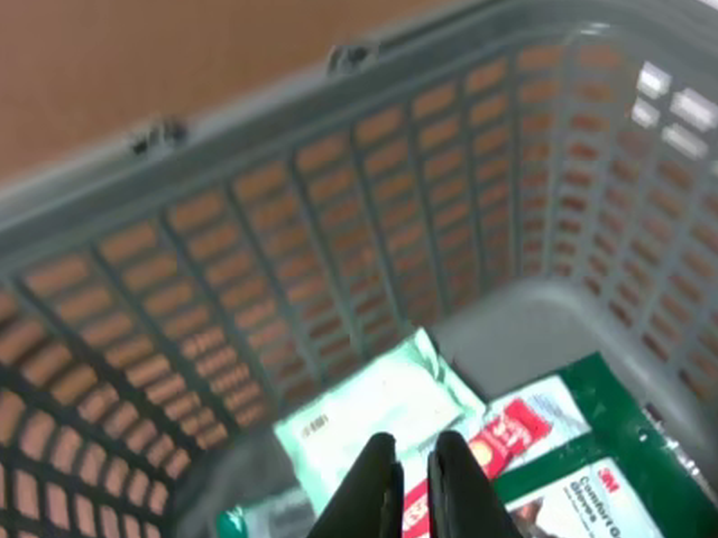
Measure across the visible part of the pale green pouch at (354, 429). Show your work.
Real span ≈ 13.2 cm
Edges: (294, 467), (453, 370)
Span in the image = √((453 - 294)² + (467 - 370)²) = 186 px
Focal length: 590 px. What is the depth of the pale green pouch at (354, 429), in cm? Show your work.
Depth = focal length · real span / span in the image = 590 · 13.2 / 186 = 41.9 cm
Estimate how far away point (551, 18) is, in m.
0.336
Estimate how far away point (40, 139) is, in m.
0.381
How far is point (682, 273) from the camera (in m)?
0.366
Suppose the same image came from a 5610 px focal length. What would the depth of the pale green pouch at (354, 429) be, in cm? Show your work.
Depth = focal length · real span / span in the image = 5610 · 13.2 / 186 = 398.1 cm
